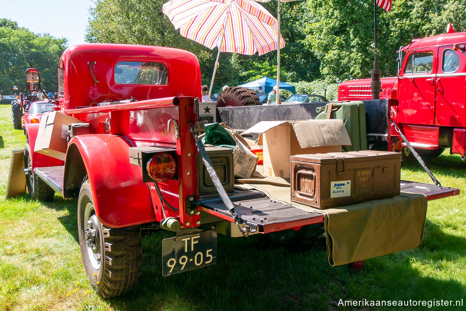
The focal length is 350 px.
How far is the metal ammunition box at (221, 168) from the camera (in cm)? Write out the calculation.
Endpoints: (215, 147), (215, 193)
Actual span ≈ 30.6 cm
Span in pixels = 193 − 147 = 46 px
Distance = focal length × actual span / span in pixels = 350 × 30.6 / 46 = 232.8 cm
